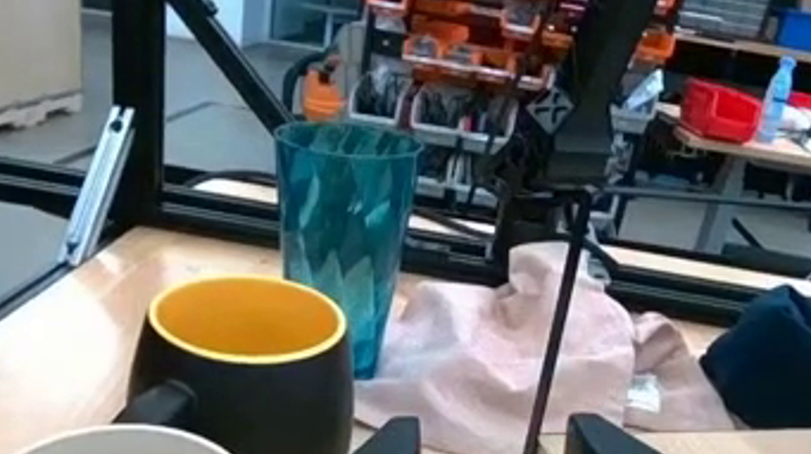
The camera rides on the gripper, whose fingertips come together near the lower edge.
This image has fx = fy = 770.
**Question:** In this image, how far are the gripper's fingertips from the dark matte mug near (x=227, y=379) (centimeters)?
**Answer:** about 21.3 centimeters

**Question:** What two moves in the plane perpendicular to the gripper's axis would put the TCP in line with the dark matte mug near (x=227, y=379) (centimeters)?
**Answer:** 8.6 centimeters to the left, 7.4 centimeters down

